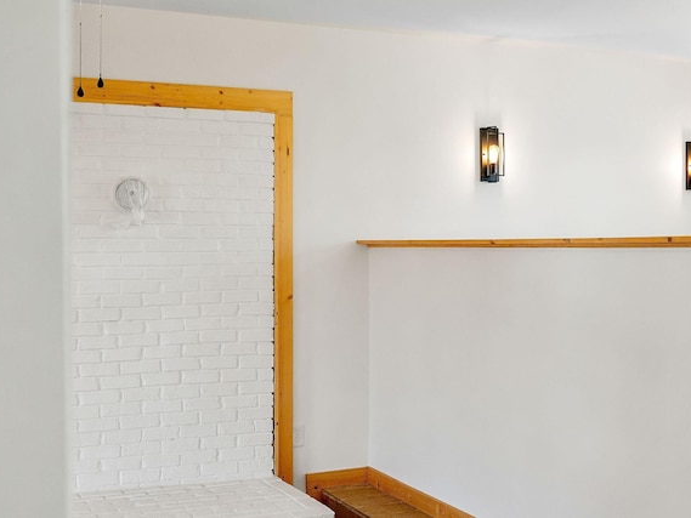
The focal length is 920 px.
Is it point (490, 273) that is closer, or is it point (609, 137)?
point (490, 273)

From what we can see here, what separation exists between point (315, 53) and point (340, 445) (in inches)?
83.5

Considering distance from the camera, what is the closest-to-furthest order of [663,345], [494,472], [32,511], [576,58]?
[32,511], [663,345], [494,472], [576,58]

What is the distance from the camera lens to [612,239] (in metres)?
3.05

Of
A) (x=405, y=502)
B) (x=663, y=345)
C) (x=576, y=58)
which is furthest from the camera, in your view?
(x=576, y=58)

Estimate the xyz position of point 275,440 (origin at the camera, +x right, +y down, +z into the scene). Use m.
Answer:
(-0.37, 0.95, 4.82)

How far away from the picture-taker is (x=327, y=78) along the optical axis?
16.2 feet

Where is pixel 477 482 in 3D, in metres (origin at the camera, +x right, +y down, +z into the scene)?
(0.57, 0.96, 3.94)

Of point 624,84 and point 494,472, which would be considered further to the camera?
point 624,84

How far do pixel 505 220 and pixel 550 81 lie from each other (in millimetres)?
890

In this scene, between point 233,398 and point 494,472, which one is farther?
point 233,398

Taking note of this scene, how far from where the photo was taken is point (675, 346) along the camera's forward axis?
2825 mm

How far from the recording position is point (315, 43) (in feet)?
16.1

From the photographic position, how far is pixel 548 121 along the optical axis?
17.9 ft

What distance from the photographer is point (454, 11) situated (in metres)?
4.60

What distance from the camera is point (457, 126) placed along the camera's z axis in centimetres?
523

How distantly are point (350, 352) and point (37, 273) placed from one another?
3791mm

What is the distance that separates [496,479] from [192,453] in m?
1.63

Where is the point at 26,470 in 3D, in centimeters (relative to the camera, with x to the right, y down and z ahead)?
(-44, 29, 127)

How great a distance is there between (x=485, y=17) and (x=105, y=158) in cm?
205

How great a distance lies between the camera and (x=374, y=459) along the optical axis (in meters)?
4.99

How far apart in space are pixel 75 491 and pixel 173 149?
1720mm

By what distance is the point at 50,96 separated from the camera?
129 centimetres
